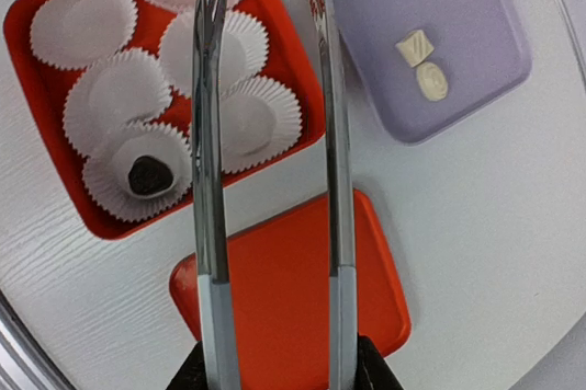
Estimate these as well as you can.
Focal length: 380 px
(1) From the camera's view, which way would the white paper cup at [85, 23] have to be slid to move it toward the gripper, left or right?
A. right
B. left
Solution: A. right
(2) As the camera sees it, are both 'the gripper isn't right of the white paper cup' and 'the white paper cup isn't left of the gripper' true?
A. no
B. yes
Solution: A. no
(3) Which half, bottom or top, does the orange box at [45, 83] occupy after the frame is given a three-quarter turn anticlockwise?
A. bottom
B. top
Solution: B. top
(4) Hit the orange box at [45, 83] from its right side, as seen in the image: would it move toward the picture's middle?
A. yes
B. no
Solution: B. no
